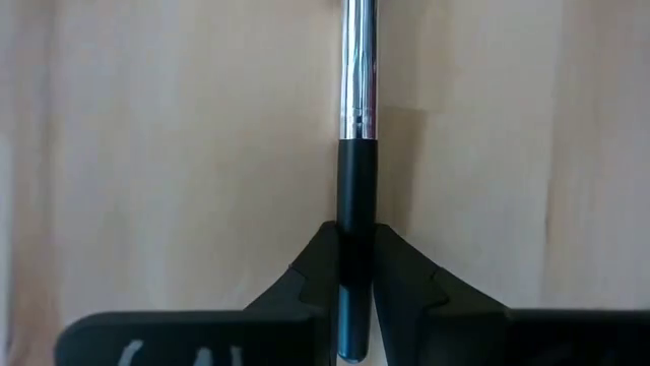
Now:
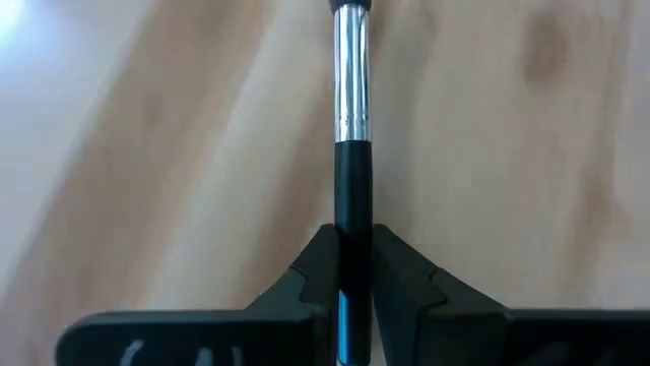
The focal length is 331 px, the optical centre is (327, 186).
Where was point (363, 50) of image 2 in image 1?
moved
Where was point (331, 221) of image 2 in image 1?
moved
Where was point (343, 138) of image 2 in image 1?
moved
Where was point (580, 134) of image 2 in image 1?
out of view
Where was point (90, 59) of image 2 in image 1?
out of view
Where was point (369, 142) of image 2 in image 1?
moved
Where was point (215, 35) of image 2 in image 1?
out of view
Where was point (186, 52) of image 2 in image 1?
out of view
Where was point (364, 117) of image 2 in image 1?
moved
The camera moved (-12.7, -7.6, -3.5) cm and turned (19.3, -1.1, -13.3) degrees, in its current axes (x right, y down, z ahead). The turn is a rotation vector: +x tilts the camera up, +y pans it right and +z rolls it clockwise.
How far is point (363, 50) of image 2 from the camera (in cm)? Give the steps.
Same point in image 1: it moved, so can't triangulate
Depth by eye: about 10.5 cm
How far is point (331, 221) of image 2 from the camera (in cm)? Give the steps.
Same point in image 1: it moved, so can't triangulate
Depth by eye: about 10.6 cm
